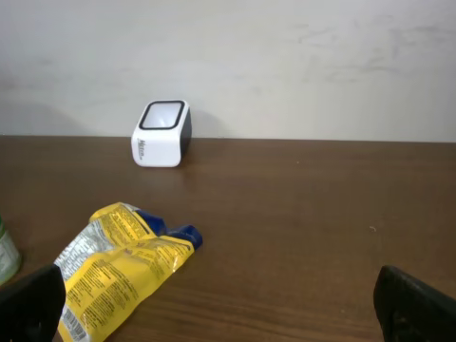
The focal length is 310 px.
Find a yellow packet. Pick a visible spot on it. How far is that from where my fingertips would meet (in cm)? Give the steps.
Where the fingertips would meet: at (214, 283), depth ≈ 9.5 cm
Yellow packet: at (126, 271), depth ≈ 30.1 cm
Ahead = object depth - fingertip depth = 30.1 - 9.5 = 20.6 cm
Right of the fingertips ≈ -8.6 cm
Down from the fingertips ≈ 6.4 cm
Distance = √(ahead² + right² + down²) = √(20.6² + (-8.6)² + 6.4²) = 23.2 cm
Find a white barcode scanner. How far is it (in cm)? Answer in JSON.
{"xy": [161, 133], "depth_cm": 53.4}
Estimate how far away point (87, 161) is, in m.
0.609
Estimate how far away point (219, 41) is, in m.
0.562
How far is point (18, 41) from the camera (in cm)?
65.6
